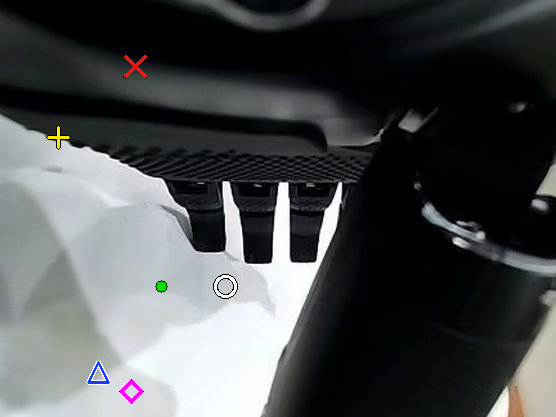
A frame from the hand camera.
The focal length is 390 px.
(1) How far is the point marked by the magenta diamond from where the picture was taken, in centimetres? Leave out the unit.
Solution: 13.3
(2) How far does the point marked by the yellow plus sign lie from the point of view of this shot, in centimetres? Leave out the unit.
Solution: 7.1
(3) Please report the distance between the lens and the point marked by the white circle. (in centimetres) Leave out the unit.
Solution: 18.0
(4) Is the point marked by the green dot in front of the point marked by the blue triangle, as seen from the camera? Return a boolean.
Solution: False
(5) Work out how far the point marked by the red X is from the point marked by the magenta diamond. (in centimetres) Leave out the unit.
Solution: 11.8
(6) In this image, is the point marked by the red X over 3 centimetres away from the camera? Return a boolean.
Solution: True
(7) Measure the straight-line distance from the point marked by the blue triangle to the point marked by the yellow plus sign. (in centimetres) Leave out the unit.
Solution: 9.0
